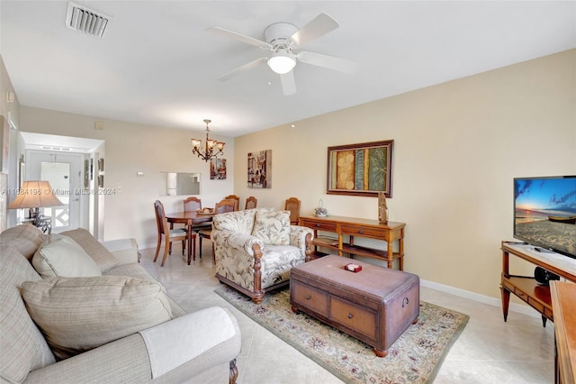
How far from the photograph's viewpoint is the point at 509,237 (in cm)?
260

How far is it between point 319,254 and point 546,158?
294cm

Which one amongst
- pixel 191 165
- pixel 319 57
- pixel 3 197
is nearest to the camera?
pixel 319 57

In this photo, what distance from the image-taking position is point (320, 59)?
1.99 m

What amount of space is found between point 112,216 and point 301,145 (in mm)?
3720

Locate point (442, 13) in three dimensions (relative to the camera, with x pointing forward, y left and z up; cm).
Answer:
(180, -110, 127)

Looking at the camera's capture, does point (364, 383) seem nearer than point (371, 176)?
Yes

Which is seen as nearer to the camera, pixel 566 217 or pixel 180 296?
pixel 566 217

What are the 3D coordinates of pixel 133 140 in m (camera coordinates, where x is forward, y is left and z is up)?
(4.88, 2.97, 0.99)

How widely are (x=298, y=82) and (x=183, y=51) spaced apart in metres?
1.29

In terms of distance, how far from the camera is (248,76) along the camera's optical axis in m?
2.82

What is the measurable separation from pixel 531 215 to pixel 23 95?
5934mm

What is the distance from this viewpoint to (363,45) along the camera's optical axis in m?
2.21

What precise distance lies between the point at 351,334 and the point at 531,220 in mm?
1792

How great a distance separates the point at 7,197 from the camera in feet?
9.87

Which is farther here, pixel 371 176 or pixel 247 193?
pixel 247 193

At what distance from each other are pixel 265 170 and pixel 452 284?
375cm

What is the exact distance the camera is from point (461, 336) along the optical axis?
6.99 ft

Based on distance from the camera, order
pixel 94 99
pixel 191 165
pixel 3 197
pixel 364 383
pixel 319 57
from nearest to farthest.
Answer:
1. pixel 364 383
2. pixel 319 57
3. pixel 3 197
4. pixel 94 99
5. pixel 191 165

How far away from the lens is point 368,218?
371 centimetres

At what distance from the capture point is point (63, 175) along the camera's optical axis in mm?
6047

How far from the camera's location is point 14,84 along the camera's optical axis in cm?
305

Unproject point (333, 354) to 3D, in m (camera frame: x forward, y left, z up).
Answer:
(1.88, -0.34, -1.21)
